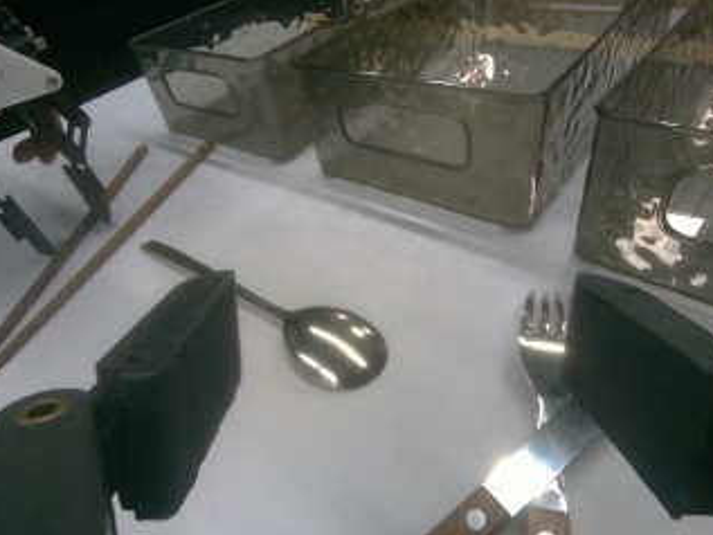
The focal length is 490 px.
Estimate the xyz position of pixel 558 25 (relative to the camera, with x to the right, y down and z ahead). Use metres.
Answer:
(0.178, -0.213, 0.427)

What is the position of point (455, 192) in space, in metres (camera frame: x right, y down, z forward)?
(0.054, -0.042, 0.269)

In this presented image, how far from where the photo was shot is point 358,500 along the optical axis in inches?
6.76

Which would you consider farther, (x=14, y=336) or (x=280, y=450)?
(x=14, y=336)

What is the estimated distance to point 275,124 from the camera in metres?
0.336

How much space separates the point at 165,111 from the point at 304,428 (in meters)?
0.326

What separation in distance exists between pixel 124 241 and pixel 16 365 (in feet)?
0.322

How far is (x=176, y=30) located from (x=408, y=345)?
350 millimetres

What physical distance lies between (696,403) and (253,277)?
0.226 meters

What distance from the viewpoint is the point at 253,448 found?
19.3 cm

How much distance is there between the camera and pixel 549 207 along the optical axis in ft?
0.891

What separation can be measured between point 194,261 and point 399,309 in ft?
0.415

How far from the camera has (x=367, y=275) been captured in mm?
256

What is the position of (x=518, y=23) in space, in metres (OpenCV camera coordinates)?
(0.149, -0.224, 0.446)

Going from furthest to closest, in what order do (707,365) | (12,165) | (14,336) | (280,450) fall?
(12,165), (14,336), (280,450), (707,365)

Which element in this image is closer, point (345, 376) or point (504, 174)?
point (345, 376)

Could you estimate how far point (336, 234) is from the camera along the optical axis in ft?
0.936

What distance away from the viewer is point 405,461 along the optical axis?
0.179m

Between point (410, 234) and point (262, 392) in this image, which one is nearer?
point (262, 392)

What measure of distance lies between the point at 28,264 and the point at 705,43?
456mm

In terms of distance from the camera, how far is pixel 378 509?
6.64 inches

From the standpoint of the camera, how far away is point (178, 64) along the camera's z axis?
0.357 meters

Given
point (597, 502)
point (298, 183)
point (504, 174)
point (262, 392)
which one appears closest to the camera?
point (597, 502)
